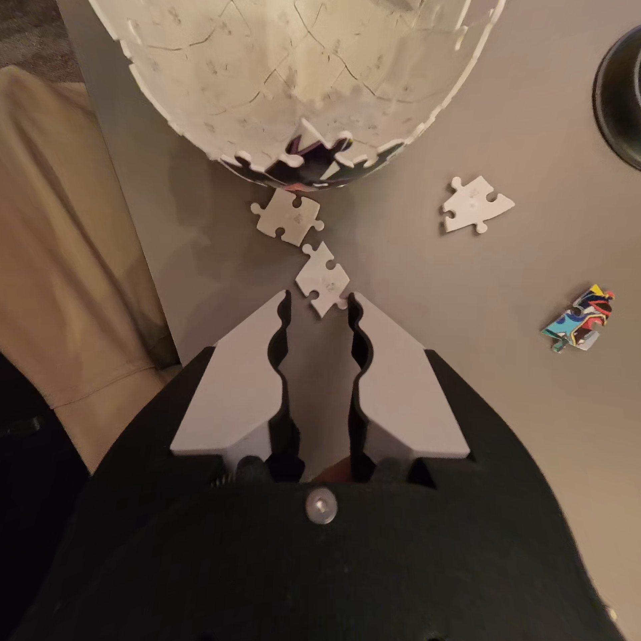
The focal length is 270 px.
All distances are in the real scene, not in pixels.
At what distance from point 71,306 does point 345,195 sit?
18.3cm

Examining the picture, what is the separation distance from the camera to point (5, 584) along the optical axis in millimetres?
122

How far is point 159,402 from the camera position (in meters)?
0.07

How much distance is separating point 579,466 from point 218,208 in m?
0.25

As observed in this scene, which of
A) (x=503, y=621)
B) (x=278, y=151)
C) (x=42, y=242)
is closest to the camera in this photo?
(x=503, y=621)

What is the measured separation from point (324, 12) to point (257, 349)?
17.4 cm

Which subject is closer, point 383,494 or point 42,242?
point 383,494

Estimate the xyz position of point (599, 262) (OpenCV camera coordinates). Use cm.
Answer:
(16.1, -3.3, 15.6)

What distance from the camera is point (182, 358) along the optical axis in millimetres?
154

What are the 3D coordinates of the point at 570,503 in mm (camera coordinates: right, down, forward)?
(143, 105, 154)

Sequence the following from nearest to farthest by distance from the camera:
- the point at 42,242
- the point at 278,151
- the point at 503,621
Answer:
the point at 503,621 → the point at 278,151 → the point at 42,242

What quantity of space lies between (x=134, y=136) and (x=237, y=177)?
0.206 ft

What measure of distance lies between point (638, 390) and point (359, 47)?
0.798 feet

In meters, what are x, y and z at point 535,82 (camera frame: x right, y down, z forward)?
(0.124, -0.138, 0.156)

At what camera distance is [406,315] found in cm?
15.5

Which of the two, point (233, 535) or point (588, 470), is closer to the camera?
point (233, 535)

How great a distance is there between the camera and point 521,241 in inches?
6.12

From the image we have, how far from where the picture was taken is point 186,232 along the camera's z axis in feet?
0.51

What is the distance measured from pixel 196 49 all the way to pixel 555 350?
0.24m

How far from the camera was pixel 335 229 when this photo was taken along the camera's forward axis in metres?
0.15

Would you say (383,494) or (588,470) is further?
(588,470)

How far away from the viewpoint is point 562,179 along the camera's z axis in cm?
15.6

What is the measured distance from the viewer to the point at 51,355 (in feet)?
0.53
